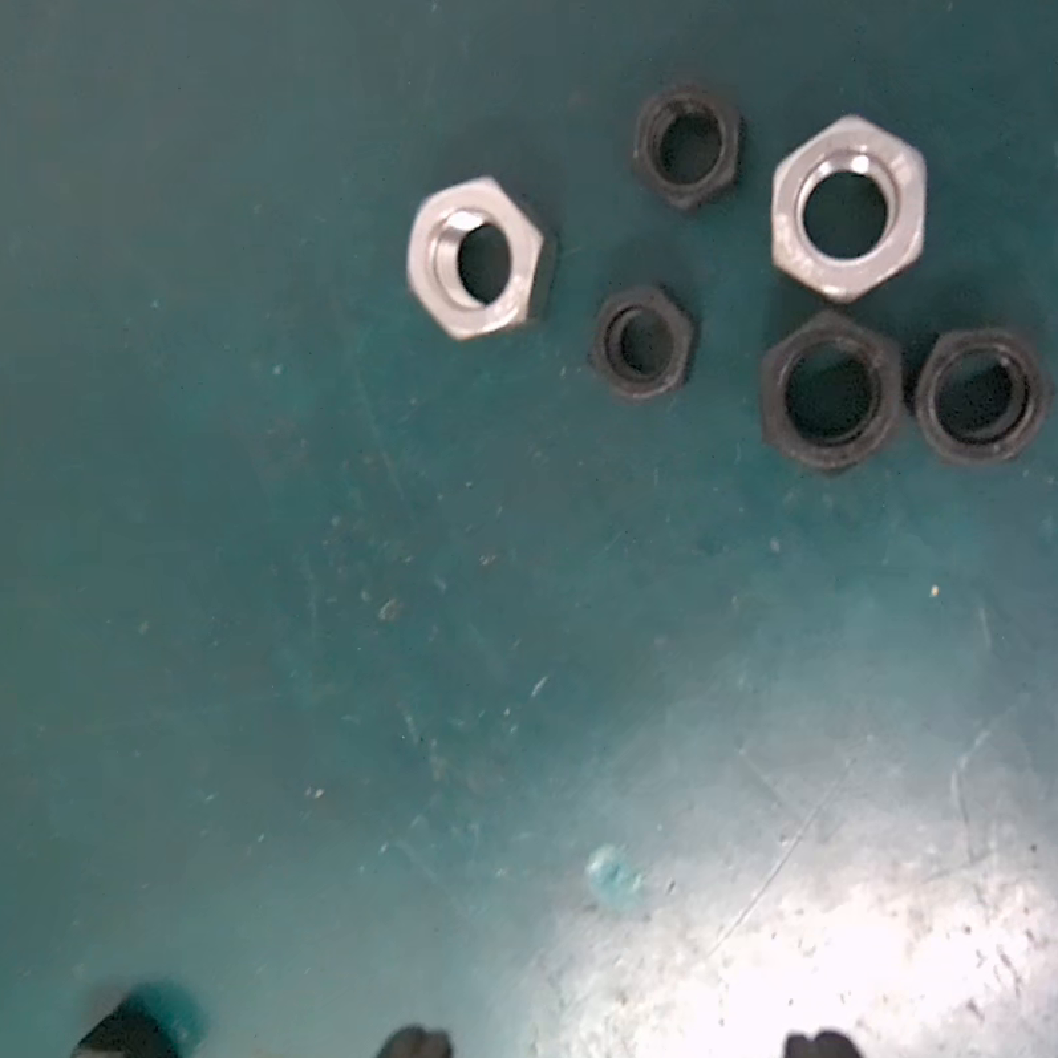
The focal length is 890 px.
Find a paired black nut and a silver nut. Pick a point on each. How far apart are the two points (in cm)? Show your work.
Paired black nut: at (981, 389), depth ≈ 15.4 cm
Silver nut: at (856, 146), depth ≈ 14.2 cm
Offset across the image ≈ 4.2 cm
Depth offset = 15.4 - 14.2 = 1.2 cm
Total distance = √(offset across the image² + depth offset²) = √(4.2² + 1.2²) = 4.4 cm
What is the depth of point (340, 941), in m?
0.217
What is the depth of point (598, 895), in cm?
19.8
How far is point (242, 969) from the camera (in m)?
0.227
